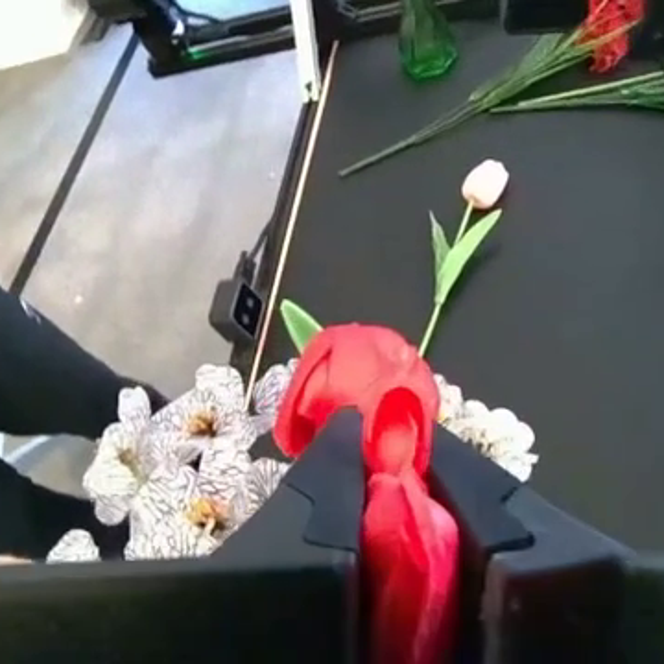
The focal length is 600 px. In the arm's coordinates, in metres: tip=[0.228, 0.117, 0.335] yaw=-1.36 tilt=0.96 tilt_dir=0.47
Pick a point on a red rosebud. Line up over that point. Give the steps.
Red rosebud: pixel (360, 391)
Spot straight below the gripper: (536, 625)
Error right in the picture ~ -0.004 m
Error up in the picture ~ 0.004 m
Picture right, in the arm's axes = (cos(yaw), sin(yaw)) = (cos(-1.36), sin(-1.36)) = (0.209, -0.978)
Picture up, in the arm's axes = (-sin(yaw), cos(yaw)) = (0.978, 0.209)
Move = error right * picture right + error up * picture up = -0.004 * (0.209, -0.978) + 0.004 * (0.978, 0.209) = (0.003, 0.005) m
New position = tip + move = (0.228, 0.117) + (0.003, 0.005) = (0.231, 0.122) m
Length of the move = sqrt(0.003**2 + 0.005**2) = 0.006 m
Lined up already (within 0.02 m)? 0.006 < 0.02, so yes
